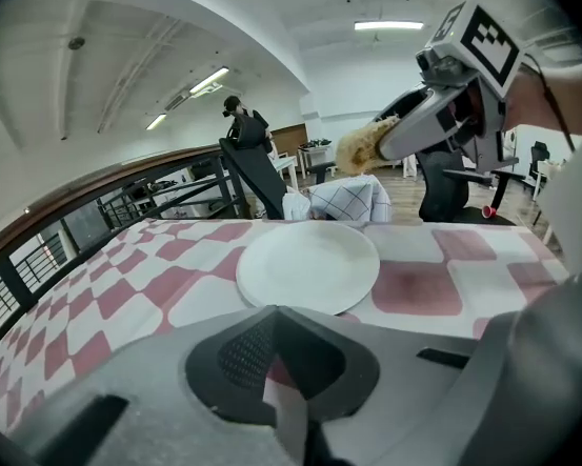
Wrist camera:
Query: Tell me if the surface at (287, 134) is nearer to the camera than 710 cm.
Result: yes
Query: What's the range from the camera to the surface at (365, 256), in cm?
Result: 16 cm
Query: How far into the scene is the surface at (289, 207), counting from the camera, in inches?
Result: 34 in
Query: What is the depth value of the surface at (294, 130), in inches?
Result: 158 in
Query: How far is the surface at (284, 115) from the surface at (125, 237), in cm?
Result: 474 cm
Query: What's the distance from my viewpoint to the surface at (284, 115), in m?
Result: 3.77 m
